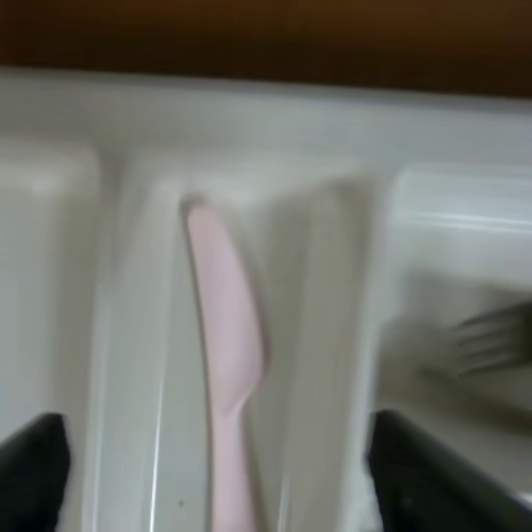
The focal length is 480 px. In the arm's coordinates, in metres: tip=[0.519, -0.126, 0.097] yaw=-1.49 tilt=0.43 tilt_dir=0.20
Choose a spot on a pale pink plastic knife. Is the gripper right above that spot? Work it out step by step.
Pale pink plastic knife: at (232, 340)
Spot straight below the gripper: (233, 345)
Error right in the image: about 0.000 m
Error up in the image: about 0.002 m
Image right, in the arm's axes = (cos(yaw), sin(yaw)) = (cos(-1.49), sin(-1.49)) = (0.081, -0.997)
Image up, in the arm's axes = (-sin(yaw), cos(yaw)) = (0.997, 0.081)
Move = error right * image right + error up * image up = 0.000 * (0.081, -0.997) + 0.002 * (0.997, 0.081) = (0.002, 0.000) m
Target = tip + move = (0.519, -0.126) + (0.002, 0.000) = (0.521, -0.126) m
Length of the move = sqrt(0.002^2 + 0.000^2) = 0.002 m
Lined up (within 0.02 m)? 0.002 < 0.02, so yes
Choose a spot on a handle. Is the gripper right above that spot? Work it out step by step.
Handle: at (232, 503)
Spot straight below the gripper: (233, 345)
Error right in the image: about 0.001 m
Error up in the image: about -0.065 m
Image right, in the arm's axes = (cos(yaw), sin(yaw)) = (cos(-1.49), sin(-1.49)) = (0.081, -0.997)
Image up, in the arm's axes = (-sin(yaw), cos(yaw)) = (0.997, 0.081)
Move = error right * image right + error up * image up = 0.001 * (0.081, -0.997) + (-0.065) * (0.997, 0.081) = (-0.065, -0.006) m
Target = tip + move = (0.519, -0.126) + (-0.065, -0.006) = (0.454, -0.132) m
Length of the move = sqrt((-0.065)^2 + (-0.006)^2) = 0.065 m
Lined up (within 0.02 m)? 0.065 >= 0.02, so no
